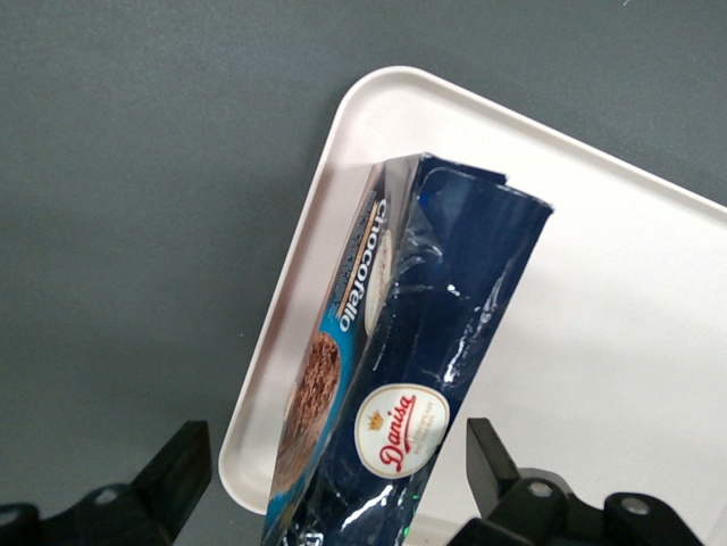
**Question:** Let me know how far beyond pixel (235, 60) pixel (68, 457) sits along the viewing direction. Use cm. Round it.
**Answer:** 4 cm

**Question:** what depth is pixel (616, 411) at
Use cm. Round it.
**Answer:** 28 cm

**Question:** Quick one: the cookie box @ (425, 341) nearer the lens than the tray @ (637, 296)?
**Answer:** Yes

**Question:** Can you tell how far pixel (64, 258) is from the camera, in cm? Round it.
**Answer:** 22 cm

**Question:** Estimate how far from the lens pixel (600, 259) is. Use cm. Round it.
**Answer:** 25 cm

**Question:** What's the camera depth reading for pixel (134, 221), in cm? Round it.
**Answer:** 22 cm

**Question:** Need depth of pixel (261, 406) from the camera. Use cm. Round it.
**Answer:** 25 cm

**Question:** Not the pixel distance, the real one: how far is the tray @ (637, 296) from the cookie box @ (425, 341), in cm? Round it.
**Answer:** 20 cm

